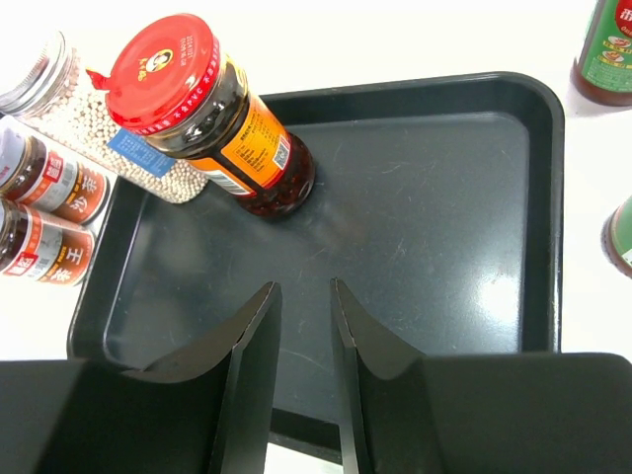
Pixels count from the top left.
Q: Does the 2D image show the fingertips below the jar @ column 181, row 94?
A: Yes.
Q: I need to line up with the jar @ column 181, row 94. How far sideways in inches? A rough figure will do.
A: From here, 2 in to the left.
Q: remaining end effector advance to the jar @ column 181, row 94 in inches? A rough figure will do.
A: The jar @ column 181, row 94: 3 in.
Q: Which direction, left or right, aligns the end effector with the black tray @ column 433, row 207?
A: Right for the black tray.
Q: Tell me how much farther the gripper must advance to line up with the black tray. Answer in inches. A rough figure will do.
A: 4 in in the pointing direction.
